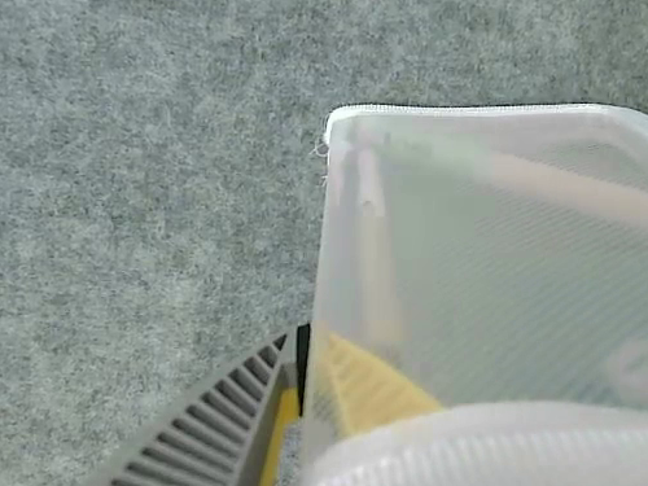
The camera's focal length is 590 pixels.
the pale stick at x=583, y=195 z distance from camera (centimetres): 19.7
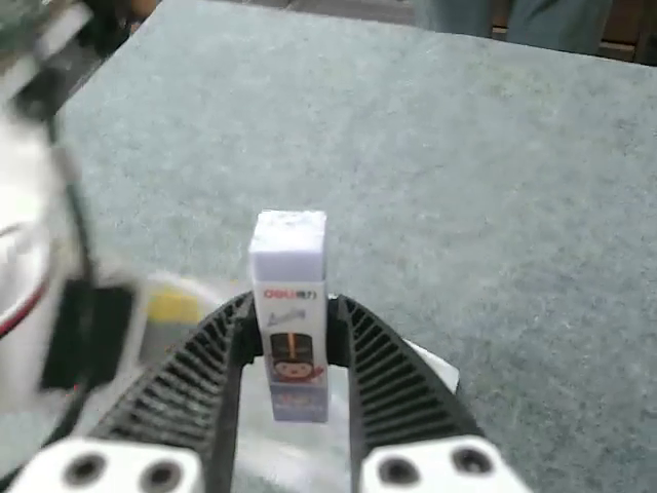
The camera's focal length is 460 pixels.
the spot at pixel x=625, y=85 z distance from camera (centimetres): 39.4
